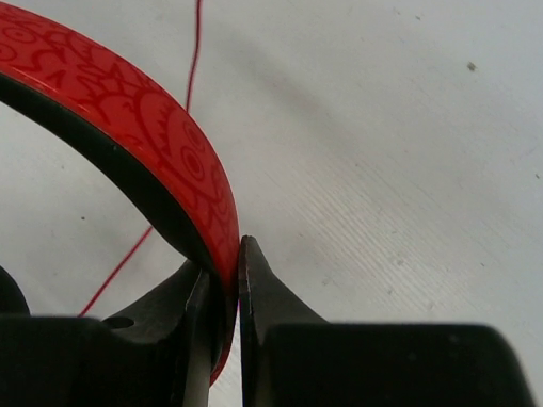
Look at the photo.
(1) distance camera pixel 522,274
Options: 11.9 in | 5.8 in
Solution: 11.9 in
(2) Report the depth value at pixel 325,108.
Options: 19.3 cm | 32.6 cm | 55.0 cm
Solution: 32.6 cm
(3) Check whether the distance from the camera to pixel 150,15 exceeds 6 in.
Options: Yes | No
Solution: Yes
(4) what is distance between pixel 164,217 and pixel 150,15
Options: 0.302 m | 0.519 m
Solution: 0.302 m
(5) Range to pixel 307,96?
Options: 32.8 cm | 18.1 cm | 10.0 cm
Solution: 32.8 cm
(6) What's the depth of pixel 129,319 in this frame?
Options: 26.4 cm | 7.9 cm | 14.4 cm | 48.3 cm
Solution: 7.9 cm
